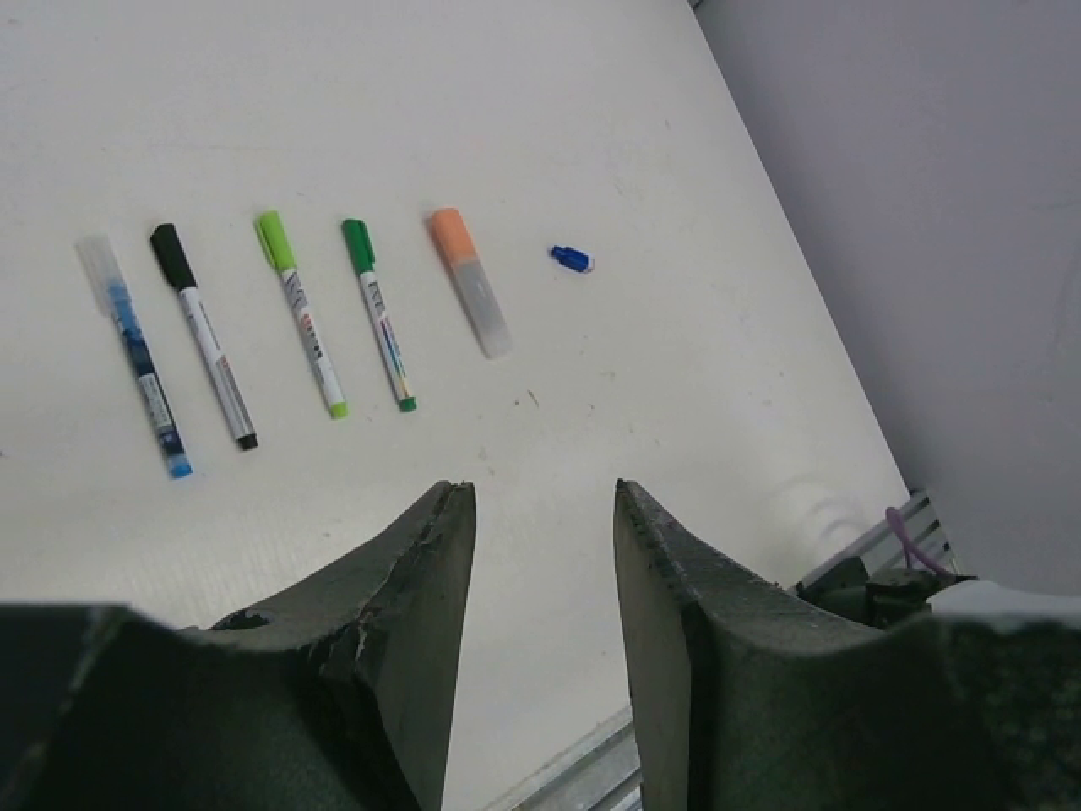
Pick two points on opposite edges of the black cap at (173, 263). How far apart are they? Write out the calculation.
Physical size: about 4.0 cm
Edge pixels: (159, 225), (183, 288)
Size in the image = sqrt((183 - 159)^2 + (288 - 225)^2) = 67 px
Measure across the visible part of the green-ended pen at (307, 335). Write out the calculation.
Physical size: about 13.9 cm
Edge pixels: (264, 214), (337, 417)
Size in the image = sqrt((337 - 264)^2 + (417 - 214)^2) = 216 px
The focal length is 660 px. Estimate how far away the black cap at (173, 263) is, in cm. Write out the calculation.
Distance = focal length * physical size / size in the image = 660 * 4.0 / 67 = 39.4 cm
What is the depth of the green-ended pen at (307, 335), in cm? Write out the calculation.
Distance = focal length * physical size / size in the image = 660 * 13.9 / 216 = 42.5 cm
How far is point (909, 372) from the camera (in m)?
0.801
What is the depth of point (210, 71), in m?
0.438
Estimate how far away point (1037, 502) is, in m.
0.731
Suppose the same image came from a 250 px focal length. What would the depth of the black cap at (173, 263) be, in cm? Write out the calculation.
Distance = focal length * physical size / size in the image = 250 * 4.0 / 67 = 14.9 cm
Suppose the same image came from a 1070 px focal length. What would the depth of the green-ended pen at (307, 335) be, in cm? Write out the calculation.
Distance = focal length * physical size / size in the image = 1070 * 13.9 / 216 = 68.9 cm
